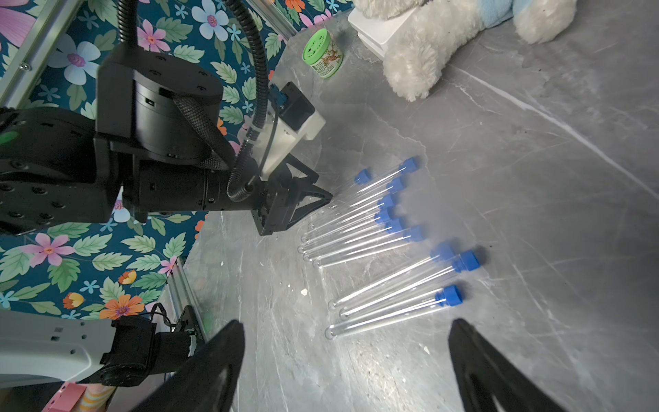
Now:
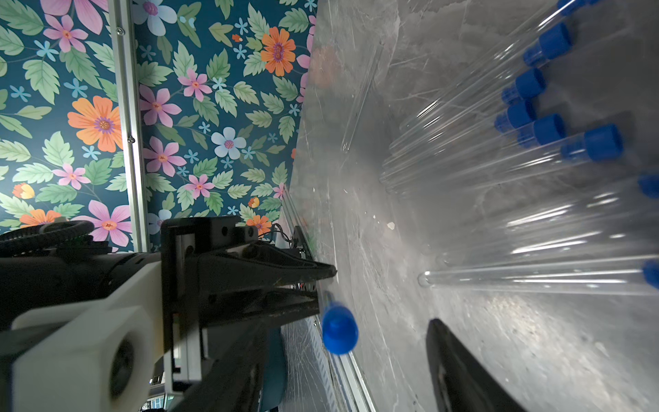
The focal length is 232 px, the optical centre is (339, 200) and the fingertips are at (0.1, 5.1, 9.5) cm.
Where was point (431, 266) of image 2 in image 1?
[335, 320]
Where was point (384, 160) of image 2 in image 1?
[303, 234]
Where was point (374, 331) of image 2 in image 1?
[277, 404]
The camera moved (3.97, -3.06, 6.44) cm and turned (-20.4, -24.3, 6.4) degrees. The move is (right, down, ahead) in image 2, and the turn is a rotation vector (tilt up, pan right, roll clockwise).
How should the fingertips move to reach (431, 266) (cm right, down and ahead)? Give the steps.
Same point in image 1: (335, 320)
Lens distortion: small, but non-square pixels can throw off triangulation
Depth by eye ≈ 21.3 cm
Right of the camera ≈ 8.4 cm
Down from the camera ≈ 5.6 cm
From the fingertips = (right, down, depth) - fingertips = (8.4, 5.6, 21.3) - (0.1, 5.1, 9.5) = (8.3, 0.5, 11.8) cm
Is that point where the fingertips would close? no
